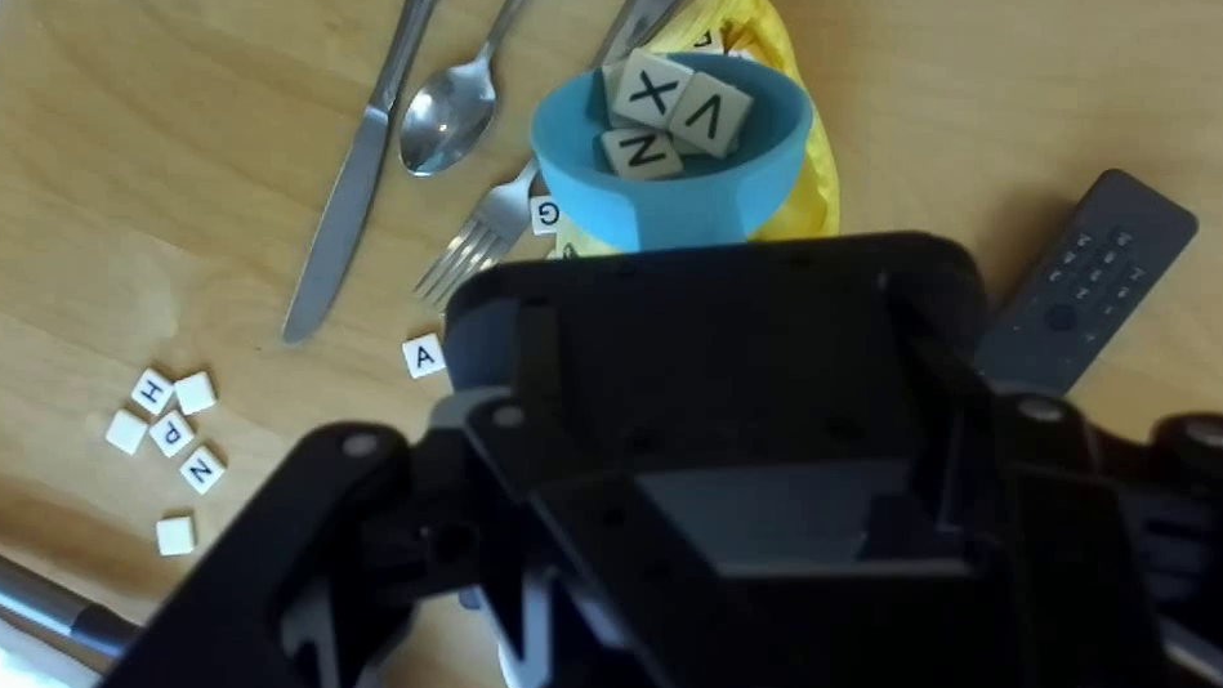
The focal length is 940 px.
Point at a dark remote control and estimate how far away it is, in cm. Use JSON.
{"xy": [1128, 233], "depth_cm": 40.8}
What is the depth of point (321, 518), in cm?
10.2
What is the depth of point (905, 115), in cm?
45.3
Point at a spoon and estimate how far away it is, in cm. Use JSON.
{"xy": [452, 105], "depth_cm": 47.5}
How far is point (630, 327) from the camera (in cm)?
15.8
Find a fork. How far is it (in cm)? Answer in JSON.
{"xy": [486, 237], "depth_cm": 48.6}
